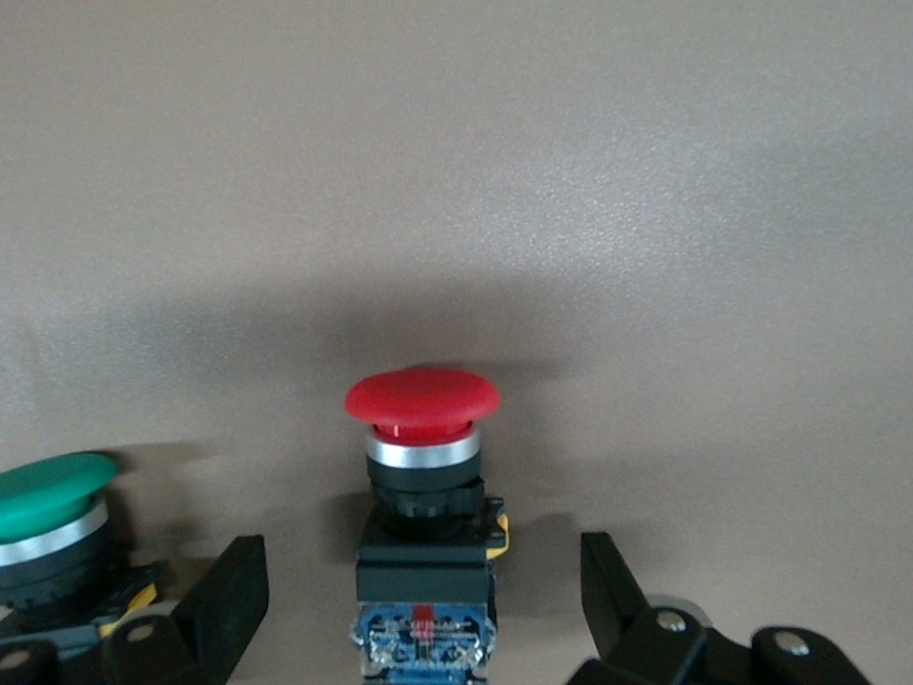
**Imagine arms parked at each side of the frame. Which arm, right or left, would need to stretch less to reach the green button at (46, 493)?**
Left.

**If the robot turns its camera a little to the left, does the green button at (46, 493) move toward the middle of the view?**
Yes.

